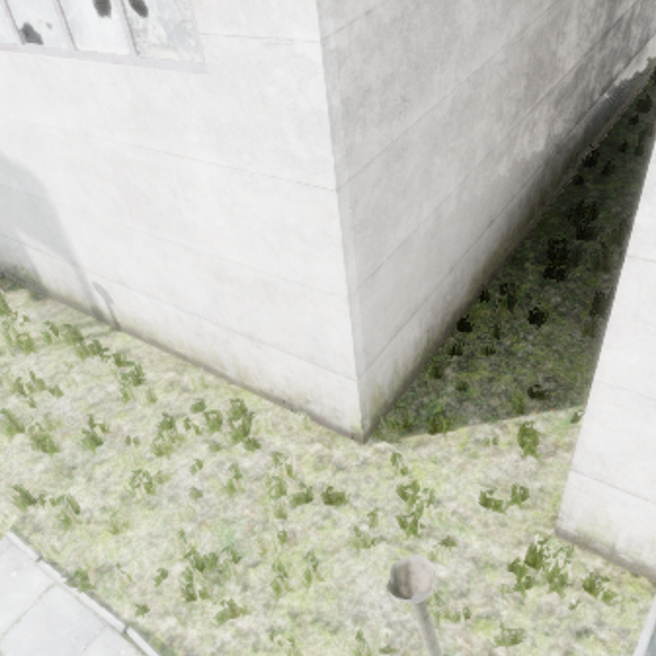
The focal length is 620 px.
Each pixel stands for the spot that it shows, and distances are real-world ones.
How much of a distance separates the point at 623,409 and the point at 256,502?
181 inches

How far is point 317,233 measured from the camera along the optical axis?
6.68 m

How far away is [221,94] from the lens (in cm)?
626

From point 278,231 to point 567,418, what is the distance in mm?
4773

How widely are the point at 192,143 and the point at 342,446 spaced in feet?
14.7

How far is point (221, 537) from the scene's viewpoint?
7.81 meters

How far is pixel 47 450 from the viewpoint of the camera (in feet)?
29.5

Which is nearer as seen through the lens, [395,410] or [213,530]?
[213,530]

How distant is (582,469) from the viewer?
655cm

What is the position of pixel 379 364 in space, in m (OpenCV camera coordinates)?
(0.65, 0.50, 8.31)

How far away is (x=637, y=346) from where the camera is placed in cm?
533

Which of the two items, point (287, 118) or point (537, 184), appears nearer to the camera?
point (287, 118)

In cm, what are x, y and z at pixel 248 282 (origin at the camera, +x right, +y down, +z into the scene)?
(-104, -57, 795)

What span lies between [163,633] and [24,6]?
109 feet

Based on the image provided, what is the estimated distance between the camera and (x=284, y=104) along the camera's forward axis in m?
5.89

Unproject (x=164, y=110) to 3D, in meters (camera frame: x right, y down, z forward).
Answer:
(-1.82, -2.39, 6.89)

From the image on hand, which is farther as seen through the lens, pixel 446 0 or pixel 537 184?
pixel 537 184

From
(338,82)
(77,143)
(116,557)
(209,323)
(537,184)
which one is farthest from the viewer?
(537,184)

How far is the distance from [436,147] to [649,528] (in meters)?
4.75

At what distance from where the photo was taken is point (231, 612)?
688cm

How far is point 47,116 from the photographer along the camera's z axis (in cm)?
832

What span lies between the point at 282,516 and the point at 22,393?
529 cm

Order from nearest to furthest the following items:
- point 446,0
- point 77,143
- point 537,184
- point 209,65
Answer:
point 209,65 < point 446,0 < point 77,143 < point 537,184
